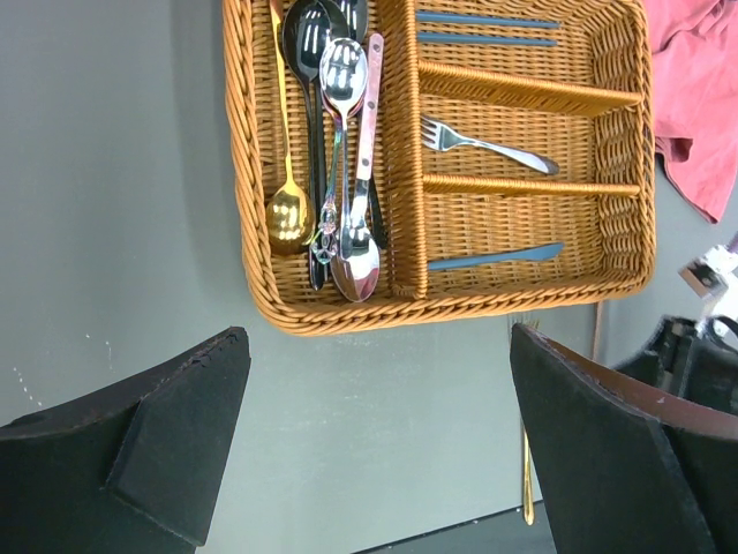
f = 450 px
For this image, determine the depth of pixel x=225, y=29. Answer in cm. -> 27.0
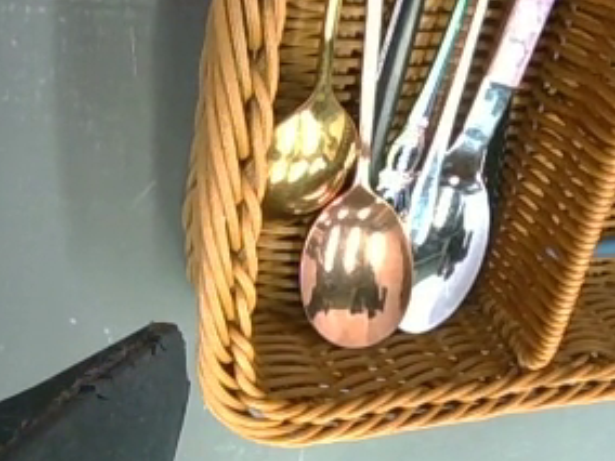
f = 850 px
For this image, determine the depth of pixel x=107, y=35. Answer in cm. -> 25.2
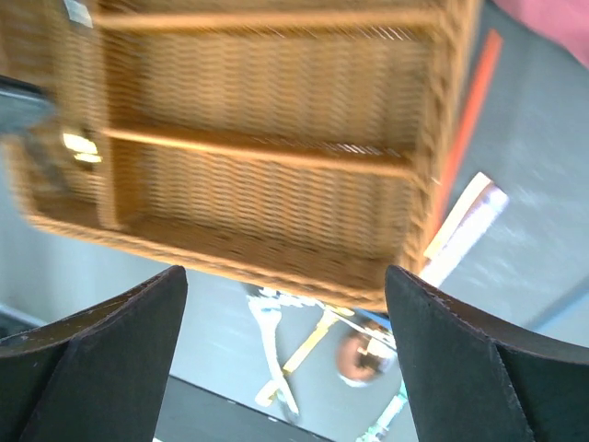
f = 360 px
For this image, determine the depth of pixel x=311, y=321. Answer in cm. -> 35.4
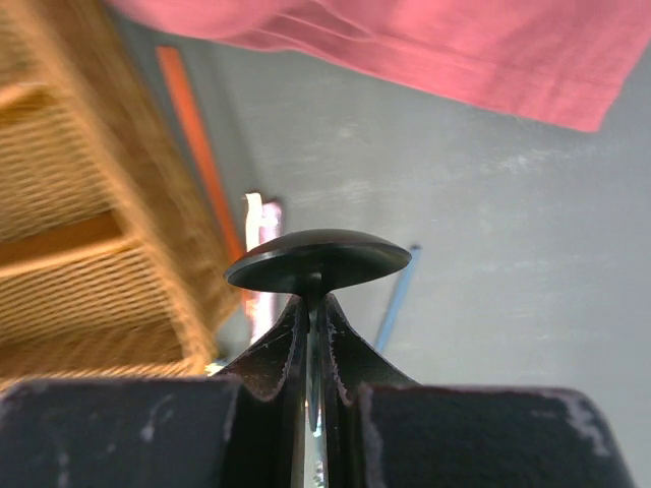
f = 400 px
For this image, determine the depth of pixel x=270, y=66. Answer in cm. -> 21.8
